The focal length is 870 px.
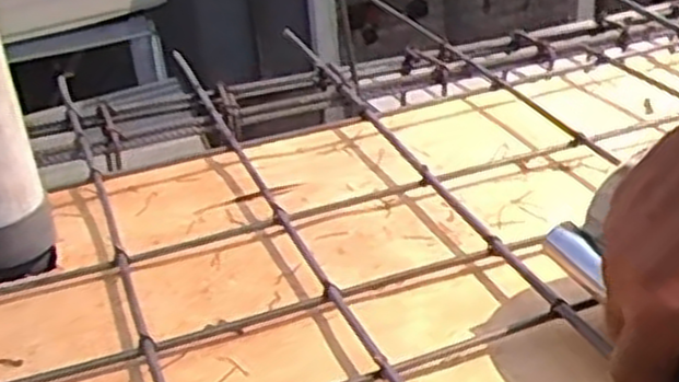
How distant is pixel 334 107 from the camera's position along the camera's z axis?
35.42 inches

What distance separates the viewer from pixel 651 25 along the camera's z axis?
1029mm

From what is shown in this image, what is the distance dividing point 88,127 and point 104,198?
11.8 centimetres

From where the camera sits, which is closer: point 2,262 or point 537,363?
point 537,363

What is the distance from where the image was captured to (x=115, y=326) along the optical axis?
61.6cm

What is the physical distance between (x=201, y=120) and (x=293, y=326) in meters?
0.351

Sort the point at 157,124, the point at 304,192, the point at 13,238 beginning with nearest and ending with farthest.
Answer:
1. the point at 13,238
2. the point at 304,192
3. the point at 157,124

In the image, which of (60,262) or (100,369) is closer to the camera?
(100,369)

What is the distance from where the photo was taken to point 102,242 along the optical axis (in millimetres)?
731

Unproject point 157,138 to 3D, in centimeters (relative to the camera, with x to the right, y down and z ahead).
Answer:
(-18.4, -5.3, 88.2)

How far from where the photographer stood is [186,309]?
62.9cm

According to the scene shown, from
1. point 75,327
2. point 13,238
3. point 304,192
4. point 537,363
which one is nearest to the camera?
point 537,363

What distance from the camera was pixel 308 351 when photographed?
22.59 inches

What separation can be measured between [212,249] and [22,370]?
0.589 ft

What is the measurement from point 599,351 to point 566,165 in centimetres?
27.2

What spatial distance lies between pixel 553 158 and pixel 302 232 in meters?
0.244

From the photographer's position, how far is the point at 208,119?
886 millimetres

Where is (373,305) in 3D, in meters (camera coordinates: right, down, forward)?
(0.024, 0.081, 0.621)

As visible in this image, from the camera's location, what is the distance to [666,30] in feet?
3.332

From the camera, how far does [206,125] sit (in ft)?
2.900

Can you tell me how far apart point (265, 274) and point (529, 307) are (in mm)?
196

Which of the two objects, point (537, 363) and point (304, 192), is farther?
point (304, 192)

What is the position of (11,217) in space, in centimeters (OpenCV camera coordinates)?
(-26.3, 2.1, 68.7)
